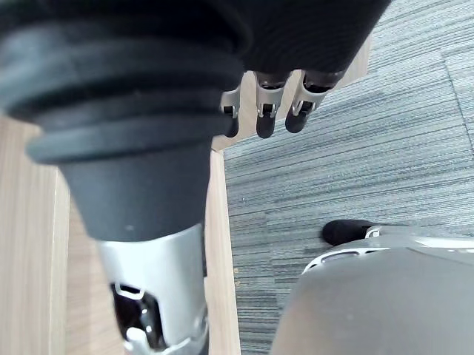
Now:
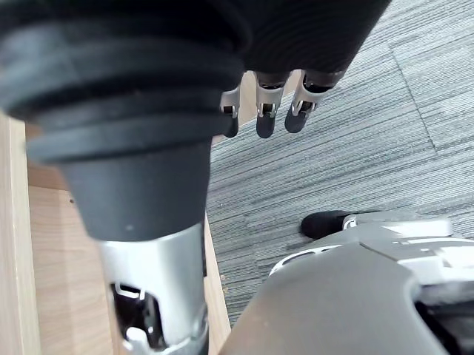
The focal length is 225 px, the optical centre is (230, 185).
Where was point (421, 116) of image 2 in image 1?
[468, 132]
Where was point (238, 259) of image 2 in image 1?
[254, 255]
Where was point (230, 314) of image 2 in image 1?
[239, 308]
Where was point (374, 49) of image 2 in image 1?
[425, 57]
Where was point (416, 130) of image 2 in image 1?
[460, 146]
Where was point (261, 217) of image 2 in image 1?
[281, 217]
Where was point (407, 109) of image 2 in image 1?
[454, 122]
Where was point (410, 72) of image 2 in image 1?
[462, 85]
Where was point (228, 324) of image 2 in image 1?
[236, 317]
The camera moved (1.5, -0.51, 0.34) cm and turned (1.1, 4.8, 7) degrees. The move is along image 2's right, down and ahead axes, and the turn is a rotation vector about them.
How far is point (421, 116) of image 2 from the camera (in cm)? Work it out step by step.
Match in image 1: (468, 132)
Lens distortion: too large to triangulate
Depth ≈ 52.6 cm
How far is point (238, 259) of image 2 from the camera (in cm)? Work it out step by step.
Match in image 1: (254, 255)
Lens distortion: small
With the camera's turn undone = (254, 255) rotated by (-1.1, -4.8, -7) degrees = (244, 257)
Disparity in x = 244 - 238 = 6 px, too small to triangulate
Depth ≈ 65.2 cm
